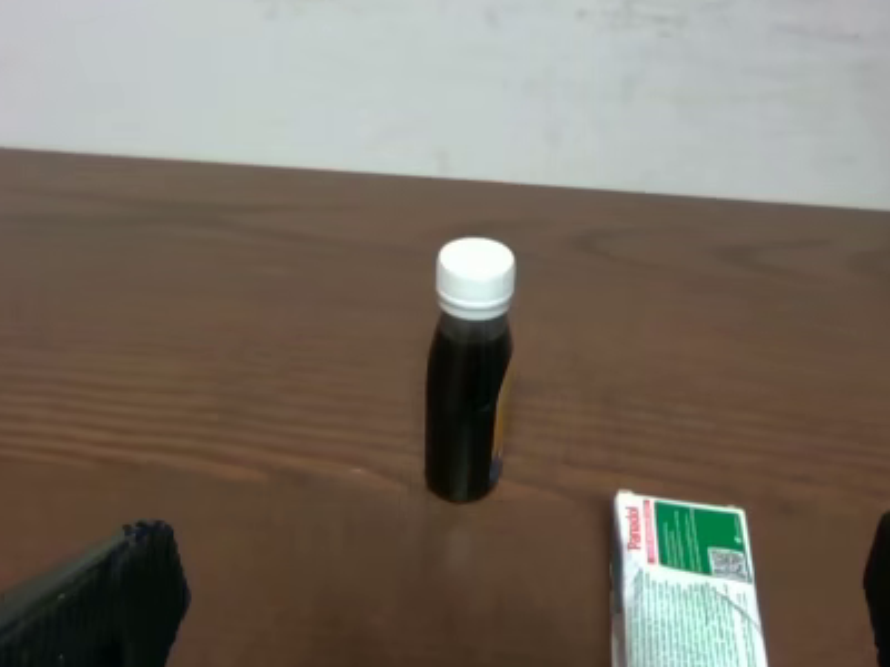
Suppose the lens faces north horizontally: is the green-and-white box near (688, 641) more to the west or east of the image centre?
east

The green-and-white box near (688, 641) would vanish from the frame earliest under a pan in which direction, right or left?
left

